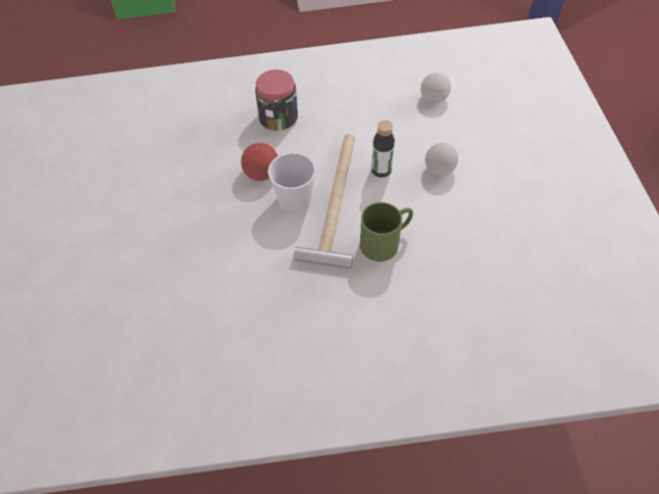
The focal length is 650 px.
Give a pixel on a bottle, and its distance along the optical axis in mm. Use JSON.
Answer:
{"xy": [382, 150], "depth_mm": 1281}

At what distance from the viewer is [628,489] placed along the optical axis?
1.76 m

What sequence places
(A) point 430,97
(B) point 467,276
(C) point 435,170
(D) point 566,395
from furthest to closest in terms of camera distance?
(A) point 430,97, (C) point 435,170, (B) point 467,276, (D) point 566,395

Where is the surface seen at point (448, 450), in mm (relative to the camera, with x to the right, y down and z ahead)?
(329, 563, 1820)

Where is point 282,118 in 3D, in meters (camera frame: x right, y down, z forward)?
(-0.100, -0.277, 1.392)

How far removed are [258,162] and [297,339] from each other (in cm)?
37.4

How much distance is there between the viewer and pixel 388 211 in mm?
1217

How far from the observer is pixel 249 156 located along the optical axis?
129.7cm

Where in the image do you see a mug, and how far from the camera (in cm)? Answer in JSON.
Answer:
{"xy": [381, 222], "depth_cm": 125.4}

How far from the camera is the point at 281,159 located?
127.0 cm

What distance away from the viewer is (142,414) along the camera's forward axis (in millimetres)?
1072

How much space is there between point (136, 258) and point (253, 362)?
0.33m

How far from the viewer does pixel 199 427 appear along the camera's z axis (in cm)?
105.9

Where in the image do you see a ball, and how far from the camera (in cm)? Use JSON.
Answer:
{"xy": [441, 159], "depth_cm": 129.9}

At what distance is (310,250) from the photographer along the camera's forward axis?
1.22 m

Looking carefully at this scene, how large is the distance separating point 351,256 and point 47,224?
0.62 metres

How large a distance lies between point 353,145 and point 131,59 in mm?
1747

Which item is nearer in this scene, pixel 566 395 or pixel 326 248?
pixel 566 395

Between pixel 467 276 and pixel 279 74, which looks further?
pixel 279 74

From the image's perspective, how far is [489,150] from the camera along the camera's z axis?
1.39 metres
